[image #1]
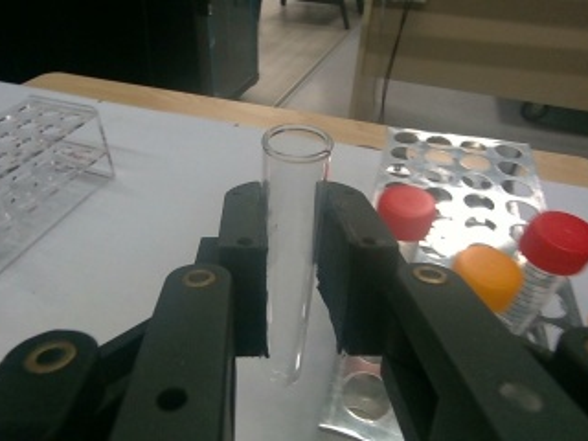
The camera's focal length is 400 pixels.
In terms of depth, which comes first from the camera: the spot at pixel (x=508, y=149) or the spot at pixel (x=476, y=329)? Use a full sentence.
Checking the spot at pixel (x=508, y=149) against the spot at pixel (x=476, y=329), the one with less depth is the spot at pixel (x=476, y=329).

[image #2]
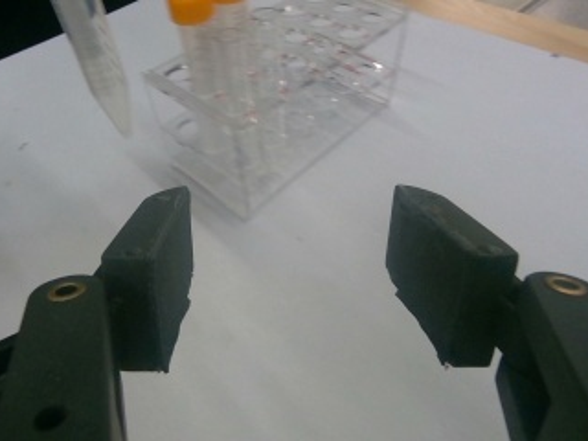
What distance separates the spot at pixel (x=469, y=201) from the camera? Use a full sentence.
Relative to the camera, the spot at pixel (x=469, y=201) sits at a depth of 254 mm.

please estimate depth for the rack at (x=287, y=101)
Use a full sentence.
The distance from the camera to the rack at (x=287, y=101) is 215 mm.

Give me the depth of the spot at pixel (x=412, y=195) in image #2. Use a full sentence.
The scene depth at the spot at pixel (x=412, y=195) in image #2 is 98 mm.

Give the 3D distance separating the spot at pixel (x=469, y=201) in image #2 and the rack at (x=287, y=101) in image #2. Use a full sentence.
The segment joining the spot at pixel (x=469, y=201) in image #2 and the rack at (x=287, y=101) in image #2 has a length of 128 mm.

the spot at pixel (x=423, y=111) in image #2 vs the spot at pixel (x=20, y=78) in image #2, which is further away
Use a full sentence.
Between the spot at pixel (x=20, y=78) in image #2 and the spot at pixel (x=423, y=111) in image #2, the one that lies farther from the camera is the spot at pixel (x=20, y=78) in image #2.

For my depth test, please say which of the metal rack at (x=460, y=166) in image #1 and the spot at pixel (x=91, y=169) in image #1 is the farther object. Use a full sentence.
Of the metal rack at (x=460, y=166) in image #1 and the spot at pixel (x=91, y=169) in image #1, the one with the larger depth is the spot at pixel (x=91, y=169) in image #1.

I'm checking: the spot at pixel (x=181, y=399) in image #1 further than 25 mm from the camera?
Yes.

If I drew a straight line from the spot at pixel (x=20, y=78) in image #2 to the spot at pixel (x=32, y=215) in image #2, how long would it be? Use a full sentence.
distance from the spot at pixel (x=20, y=78) in image #2 to the spot at pixel (x=32, y=215) in image #2 is roughly 190 mm

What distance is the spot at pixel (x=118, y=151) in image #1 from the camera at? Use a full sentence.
The picture puts the spot at pixel (x=118, y=151) in image #1 at a depth of 418 mm.

